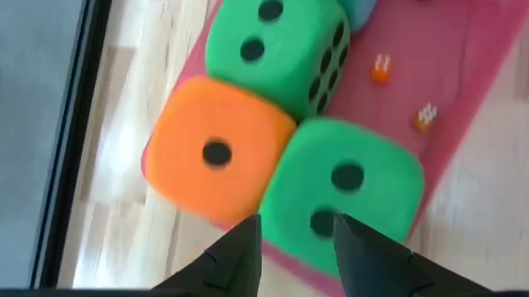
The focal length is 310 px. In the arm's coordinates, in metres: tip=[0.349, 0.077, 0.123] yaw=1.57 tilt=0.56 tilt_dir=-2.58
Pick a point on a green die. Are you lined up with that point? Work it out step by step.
Green die: pixel (347, 173)
Where the gripper would land: (323, 219)
Gap right in the picture ~ 0.012 m
Gap up in the picture ~ 0.024 m
Picture right, in the arm's axes = (cos(yaw), sin(yaw)) = (cos(1.57), sin(1.57)) = (0.001, 1.000)
Picture up, in the arm's axes = (-sin(yaw), cos(yaw)) = (-1.000, 0.001)
Move = gap right * picture right + gap up * picture up = 0.012 * (0.001, 1.000) + 0.024 * (-1.000, 0.001) = (-0.024, 0.012) m
New position = tip + move = (0.349, 0.077) + (-0.024, 0.012) = (0.325, 0.089) m
Distance to move = sqrt((-0.024)**2 + 0.012**2) = 0.027 m
Lined up (within 0.02 m)? 0.027 >= 0.02, so no
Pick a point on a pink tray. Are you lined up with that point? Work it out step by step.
Pink tray: pixel (445, 39)
Where the gripper would land: (323, 219)
Gap right in the picture ~ 0.082 m
Gap up in the picture ~ 0.133 m
Picture right, in the arm's axes = (cos(yaw), sin(yaw)) = (cos(1.57), sin(1.57)) = (0.001, 1.000)
Picture up, in the arm's axes = (-sin(yaw), cos(yaw)) = (-1.000, 0.001)
Move = gap right * picture right + gap up * picture up = 0.082 * (0.001, 1.000) + 0.133 * (-1.000, 0.001) = (-0.133, 0.082) m
New position = tip + move = (0.349, 0.077) + (-0.133, 0.082) = (0.216, 0.159) m
Distance to move = sqrt((-0.133)**2 + 0.082**2) = 0.156 m
Lined up (within 0.02 m)? 0.156 >= 0.02, so no
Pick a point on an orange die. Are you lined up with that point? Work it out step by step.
Orange die: pixel (222, 132)
Where the gripper would land: (323, 219)
Gap right in the picture ~ -0.057 m
Gap up in the picture ~ 0.050 m
Picture right, in the arm's axes = (cos(yaw), sin(yaw)) = (cos(1.57), sin(1.57)) = (0.001, 1.000)
Picture up, in the arm's axes = (-sin(yaw), cos(yaw)) = (-1.000, 0.001)
Move = gap right * picture right + gap up * picture up = -0.057 * (0.001, 1.000) + 0.050 * (-1.000, 0.001) = (-0.050, -0.057) m
New position = tip + move = (0.349, 0.077) + (-0.050, -0.057) = (0.299, 0.020) m
Distance to move = sqrt((-0.050)**2 + (-0.057)**2) = 0.076 m
Lined up (within 0.02 m)? 0.076 >= 0.02, so no
